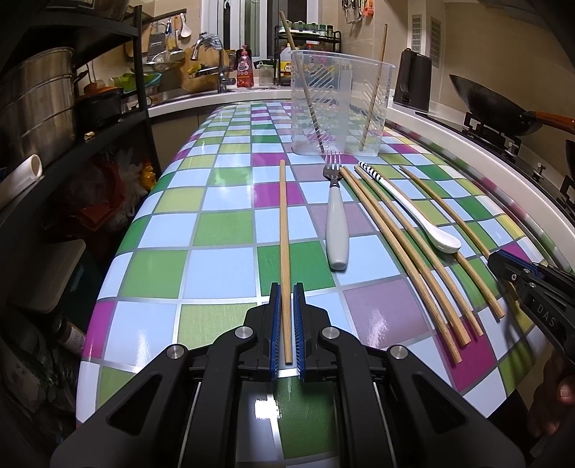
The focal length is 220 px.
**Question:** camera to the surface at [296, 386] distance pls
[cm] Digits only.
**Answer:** 8.9

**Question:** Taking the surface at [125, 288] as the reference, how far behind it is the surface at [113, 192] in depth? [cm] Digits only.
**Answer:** 44.1

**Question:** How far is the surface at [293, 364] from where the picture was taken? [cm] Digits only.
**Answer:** 9.8

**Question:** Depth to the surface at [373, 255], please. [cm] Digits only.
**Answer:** 15.8

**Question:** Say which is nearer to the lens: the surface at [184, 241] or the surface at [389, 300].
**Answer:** surface at [389, 300]

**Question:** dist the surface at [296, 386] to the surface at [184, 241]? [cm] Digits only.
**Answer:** 13.2

